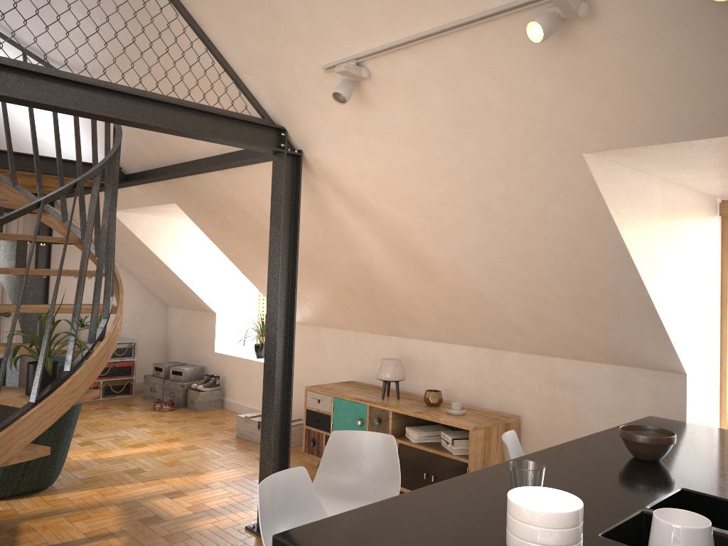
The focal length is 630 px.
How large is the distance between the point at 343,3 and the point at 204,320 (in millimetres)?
5626

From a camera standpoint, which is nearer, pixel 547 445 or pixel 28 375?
pixel 28 375

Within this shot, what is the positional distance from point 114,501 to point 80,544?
69cm

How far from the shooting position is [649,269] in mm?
3391

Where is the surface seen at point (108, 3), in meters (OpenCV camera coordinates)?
(-1.57, -1.49, 3.86)

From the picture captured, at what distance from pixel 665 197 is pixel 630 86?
1283mm

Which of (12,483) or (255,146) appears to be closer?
(255,146)

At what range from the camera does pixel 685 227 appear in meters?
3.77

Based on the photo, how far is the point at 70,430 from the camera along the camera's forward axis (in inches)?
178

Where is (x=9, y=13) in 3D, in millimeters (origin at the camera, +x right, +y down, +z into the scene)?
(-2572, -1692, 4572)

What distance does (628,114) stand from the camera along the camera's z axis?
2599 mm

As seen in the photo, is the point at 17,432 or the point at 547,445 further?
the point at 547,445

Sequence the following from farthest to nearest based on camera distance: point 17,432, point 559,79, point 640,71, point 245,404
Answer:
1. point 245,404
2. point 17,432
3. point 559,79
4. point 640,71

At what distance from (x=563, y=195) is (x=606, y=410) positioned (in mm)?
1731

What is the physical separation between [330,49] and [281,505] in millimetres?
2141

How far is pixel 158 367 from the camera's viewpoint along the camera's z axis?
781 centimetres

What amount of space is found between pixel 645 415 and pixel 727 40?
2.53m

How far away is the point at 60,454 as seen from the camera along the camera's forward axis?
14.7ft

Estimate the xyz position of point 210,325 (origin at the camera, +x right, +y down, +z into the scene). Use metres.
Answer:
(-1.88, 0.98, 7.71)

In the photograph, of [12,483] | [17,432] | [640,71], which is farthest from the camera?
[12,483]

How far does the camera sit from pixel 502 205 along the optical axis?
11.3 feet

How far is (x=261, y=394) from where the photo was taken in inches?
270

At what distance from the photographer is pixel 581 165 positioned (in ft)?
9.63
